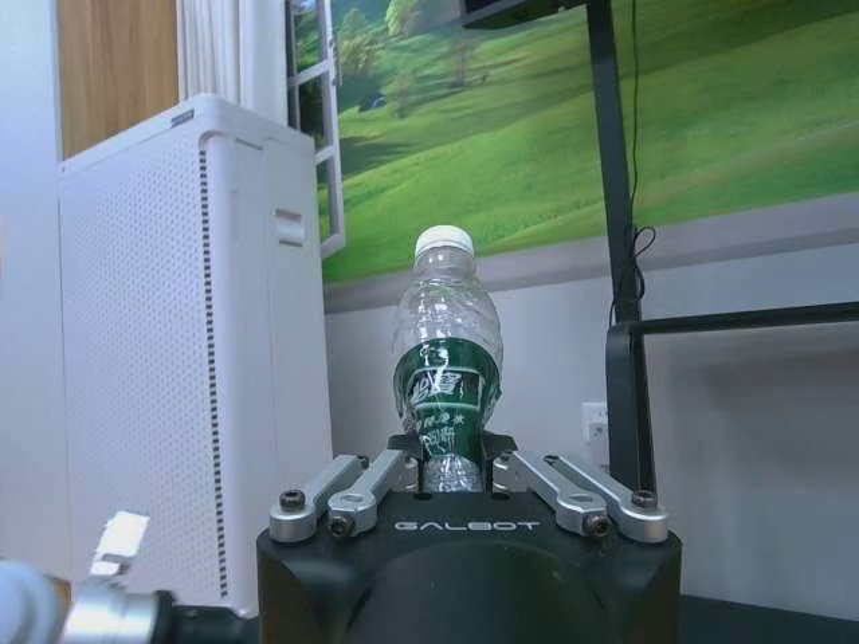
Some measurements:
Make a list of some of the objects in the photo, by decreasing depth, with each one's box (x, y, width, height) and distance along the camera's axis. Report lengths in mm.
white curtain: [176, 0, 111, 125], 1470 mm
white wall socket: [581, 401, 28, 69], 1079 mm
white air purifier: [60, 95, 272, 517], 943 mm
black metal stand: [587, 0, 53, 322], 927 mm

